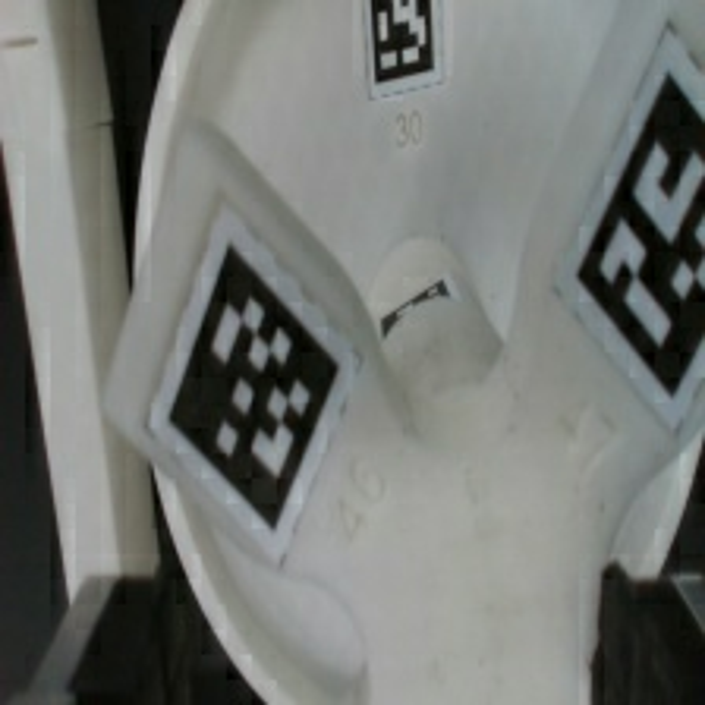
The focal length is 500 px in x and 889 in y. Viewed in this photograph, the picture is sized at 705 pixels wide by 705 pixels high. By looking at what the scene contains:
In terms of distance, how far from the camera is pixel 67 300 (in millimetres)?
165

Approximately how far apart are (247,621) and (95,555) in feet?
0.192

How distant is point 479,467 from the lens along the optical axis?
0.079 meters

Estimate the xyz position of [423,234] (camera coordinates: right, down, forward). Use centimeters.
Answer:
(2.4, -2.3, 18.0)

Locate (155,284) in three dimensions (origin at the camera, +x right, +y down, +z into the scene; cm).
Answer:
(-3.0, -0.5, 7.5)

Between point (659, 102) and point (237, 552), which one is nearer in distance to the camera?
point (659, 102)

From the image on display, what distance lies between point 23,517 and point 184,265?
7.20 inches

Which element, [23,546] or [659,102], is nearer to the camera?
[659,102]

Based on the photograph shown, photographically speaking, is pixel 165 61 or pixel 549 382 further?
pixel 165 61

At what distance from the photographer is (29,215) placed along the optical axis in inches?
6.31

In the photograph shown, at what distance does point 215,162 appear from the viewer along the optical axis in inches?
2.84

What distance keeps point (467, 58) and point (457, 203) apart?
0.091 ft

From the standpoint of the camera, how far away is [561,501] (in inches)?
3.11

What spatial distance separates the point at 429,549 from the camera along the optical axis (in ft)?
0.266

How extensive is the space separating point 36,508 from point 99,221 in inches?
3.41

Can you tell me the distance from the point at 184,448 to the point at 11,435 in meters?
0.169

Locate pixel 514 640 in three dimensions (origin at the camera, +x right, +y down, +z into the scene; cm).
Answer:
(2.6, 2.8, 8.3)

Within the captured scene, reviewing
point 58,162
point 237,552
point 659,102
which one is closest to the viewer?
point 659,102

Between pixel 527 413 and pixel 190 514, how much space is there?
0.490ft

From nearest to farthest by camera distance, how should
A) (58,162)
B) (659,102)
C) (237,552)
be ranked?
(659,102)
(58,162)
(237,552)

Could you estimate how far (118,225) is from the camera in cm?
17.9

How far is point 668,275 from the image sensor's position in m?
0.073

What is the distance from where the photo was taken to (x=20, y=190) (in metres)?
0.159
